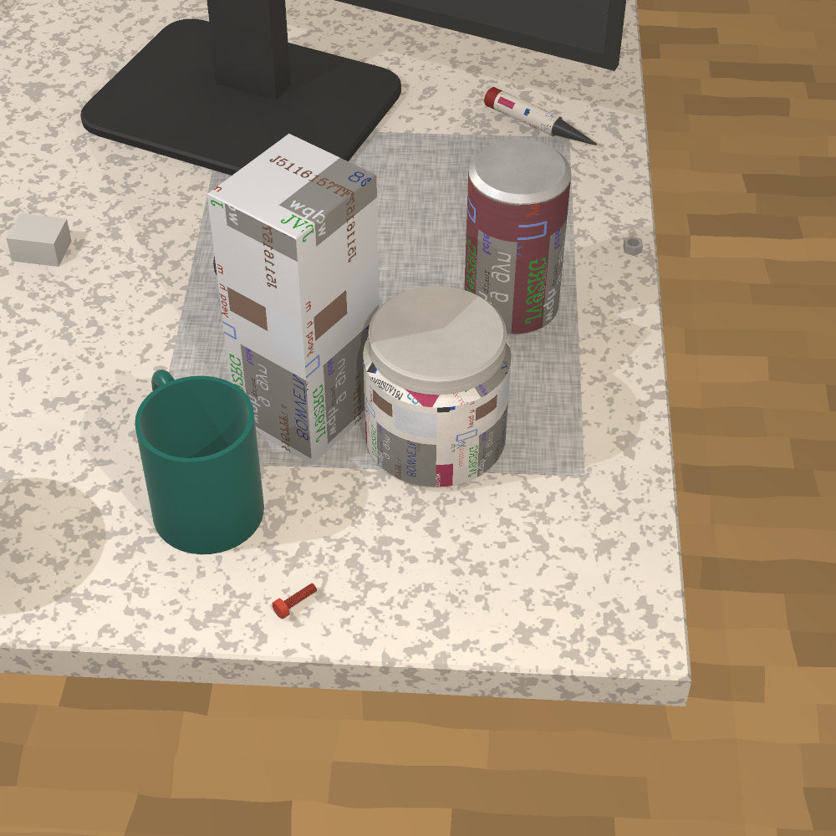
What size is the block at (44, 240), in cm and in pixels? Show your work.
Physical span ≈ 4.3 cm
Edge pixels: (8, 236), (69, 243)
Apparent span = √((69 - 8)² + (243 - 236)²) = 61 px
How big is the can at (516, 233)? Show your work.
Physical span ≈ 13.3 cm
Edge pixels: (512, 335), (521, 138)
Apparent span = √((521 - 512)² + (335 - 138)²) = 197 px
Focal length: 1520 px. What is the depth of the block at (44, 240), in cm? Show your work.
Depth = focal length · physical span / apparent span = 1520 · 4.3 / 61 = 107.1 cm
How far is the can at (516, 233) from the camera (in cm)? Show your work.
Depth = focal length · physical span / apparent span = 1520 · 13.3 / 197 = 102.6 cm
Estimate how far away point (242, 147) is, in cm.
117.4
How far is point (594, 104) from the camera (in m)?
1.23
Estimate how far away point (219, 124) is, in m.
1.20
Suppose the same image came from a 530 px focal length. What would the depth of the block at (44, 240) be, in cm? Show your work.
Depth = focal length · physical span / apparent span = 530 · 4.3 / 61 = 37.4 cm
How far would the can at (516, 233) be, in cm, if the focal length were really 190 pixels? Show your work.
Depth = focal length · physical span / apparent span = 190 · 13.3 / 197 = 12.8 cm
